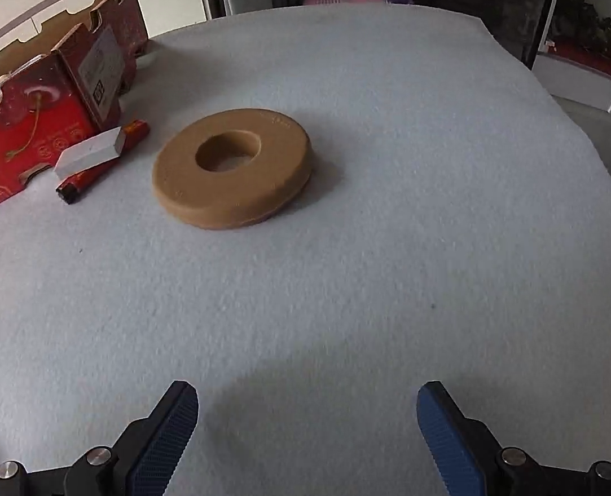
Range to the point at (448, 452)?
about 78 millimeters
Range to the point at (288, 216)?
about 165 millimeters
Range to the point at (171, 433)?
about 85 millimeters
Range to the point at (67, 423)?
about 113 millimeters
